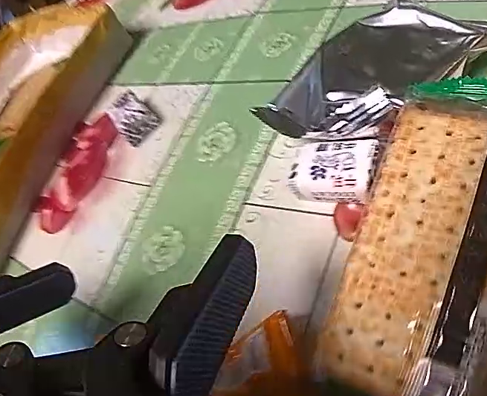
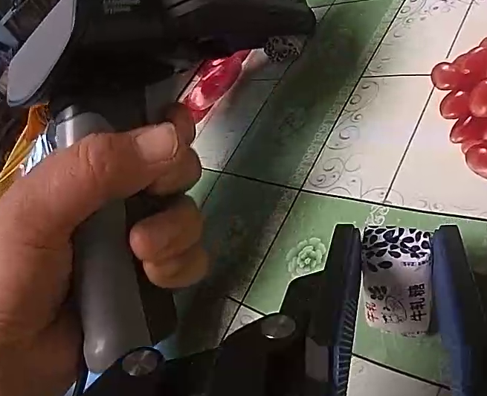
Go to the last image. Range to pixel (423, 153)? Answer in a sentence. The camera is separated from pixel (423, 153) by 17.4cm.
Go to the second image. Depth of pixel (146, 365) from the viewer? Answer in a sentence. The z-distance from the camera to pixel (146, 365) is 8.1cm.
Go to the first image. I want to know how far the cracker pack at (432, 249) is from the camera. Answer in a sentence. The distance between the lens and the cracker pack at (432, 249) is 11.3cm.
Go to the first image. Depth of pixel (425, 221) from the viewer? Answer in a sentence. Pixel (425, 221) appears at a camera distance of 11.8cm.
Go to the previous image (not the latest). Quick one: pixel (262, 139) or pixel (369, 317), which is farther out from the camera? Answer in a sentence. Of pixel (369, 317) and pixel (262, 139), the one farther from the camera is pixel (262, 139).
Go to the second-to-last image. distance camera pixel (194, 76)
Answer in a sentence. Measured from the camera, pixel (194, 76) is 26.7cm away.
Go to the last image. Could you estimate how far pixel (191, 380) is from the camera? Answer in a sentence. Looking through the camera, pixel (191, 380) is about 8.2cm away.
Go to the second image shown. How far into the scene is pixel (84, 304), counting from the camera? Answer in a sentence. In camera coordinates, pixel (84, 304) has a depth of 15.9cm.
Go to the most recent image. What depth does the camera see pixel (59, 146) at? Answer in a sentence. Seen from the camera, pixel (59, 146) lies at a depth of 17.5cm.
